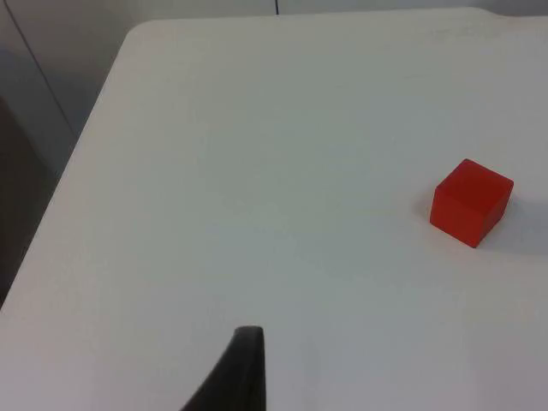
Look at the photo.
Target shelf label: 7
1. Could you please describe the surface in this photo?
It is a plain, smooth white tabletop.
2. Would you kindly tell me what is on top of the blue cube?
The cube is red, with nothing on it.
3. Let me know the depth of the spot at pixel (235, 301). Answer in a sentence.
The spot at pixel (235, 301) has a depth from the camera of 460 mm.
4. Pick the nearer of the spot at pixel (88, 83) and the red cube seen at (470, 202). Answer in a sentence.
Of the spot at pixel (88, 83) and the red cube seen at (470, 202), the lower depth value goes to the red cube seen at (470, 202).
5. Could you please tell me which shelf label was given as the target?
The target shelf label is 7.
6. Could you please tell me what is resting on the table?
A red cube is resting on the table.
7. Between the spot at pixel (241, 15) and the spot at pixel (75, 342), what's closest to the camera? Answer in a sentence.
Of the spot at pixel (241, 15) and the spot at pixel (75, 342), nearest the camera position is the spot at pixel (75, 342).
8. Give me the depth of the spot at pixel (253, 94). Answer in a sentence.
Seen from the camera, the spot at pixel (253, 94) lies at a depth of 643 mm.
